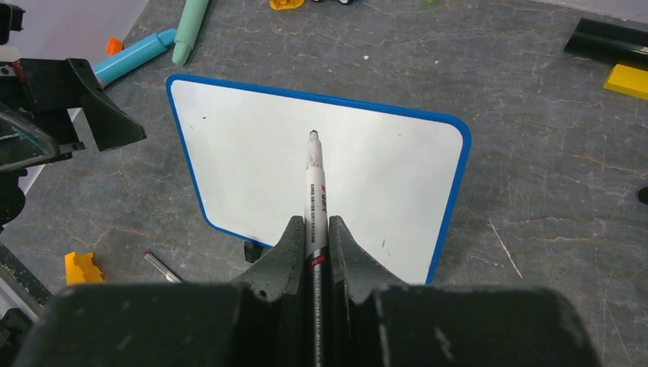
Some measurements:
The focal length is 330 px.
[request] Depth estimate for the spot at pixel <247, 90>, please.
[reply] roughly 0.300m
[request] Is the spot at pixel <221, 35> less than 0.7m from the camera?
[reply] yes
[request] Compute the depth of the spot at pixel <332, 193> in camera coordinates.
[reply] roughly 0.325m
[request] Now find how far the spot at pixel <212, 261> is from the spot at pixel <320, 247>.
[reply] roughly 0.396m
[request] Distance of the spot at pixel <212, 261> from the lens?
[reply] roughly 0.461m
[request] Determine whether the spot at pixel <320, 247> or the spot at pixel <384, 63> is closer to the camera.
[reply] the spot at pixel <320, 247>
